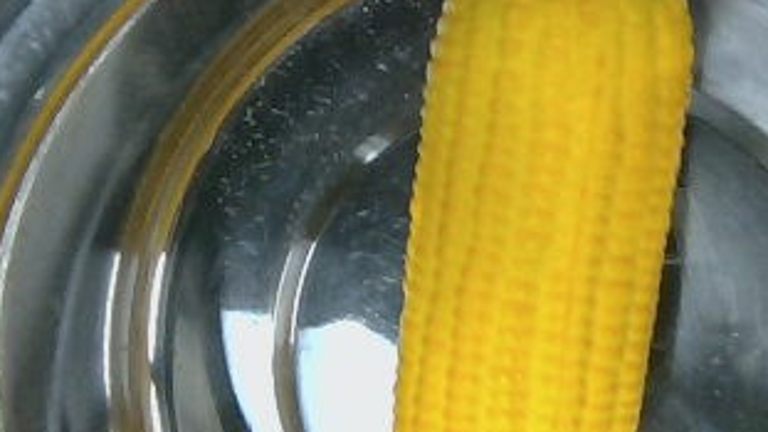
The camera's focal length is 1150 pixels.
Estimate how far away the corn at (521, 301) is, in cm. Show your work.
Real size ≈ 5.0 cm
Edges: (406, 287), (653, 318)
Apparent size = √((653 − 406)² + (318 − 287)²) = 249 px
Depth = focal length × real size / apparent size = 1150 × 5.0 / 249 = 23.1 cm
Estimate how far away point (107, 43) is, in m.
0.208
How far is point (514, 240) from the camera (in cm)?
22.1
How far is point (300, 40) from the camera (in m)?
0.254
